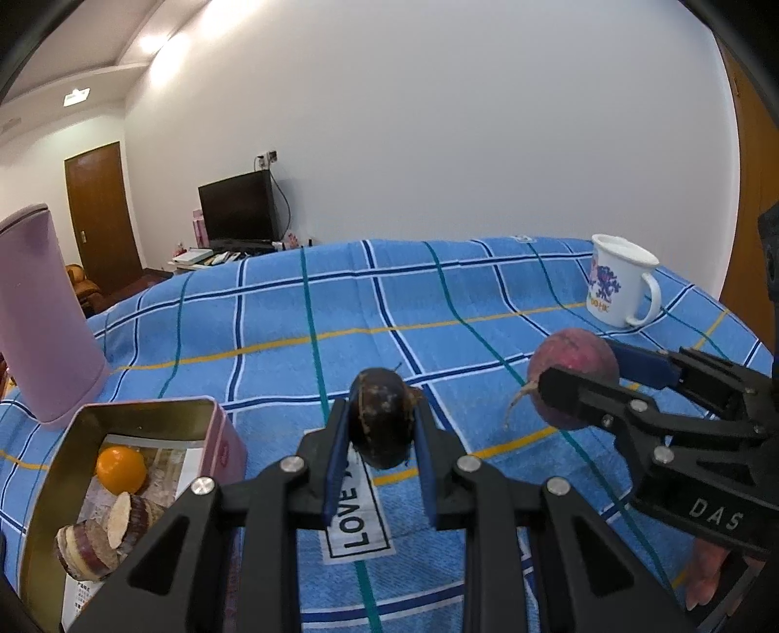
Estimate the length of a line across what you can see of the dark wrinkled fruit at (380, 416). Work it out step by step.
Physical span ≈ 4.1 cm
Opposite edges: (372, 466), (389, 369)
Span in the image = √((389 - 372)² + (466 - 369)²) = 98 px
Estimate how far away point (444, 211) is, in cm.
124.4
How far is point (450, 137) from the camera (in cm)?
105.2
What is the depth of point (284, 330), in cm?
29.0
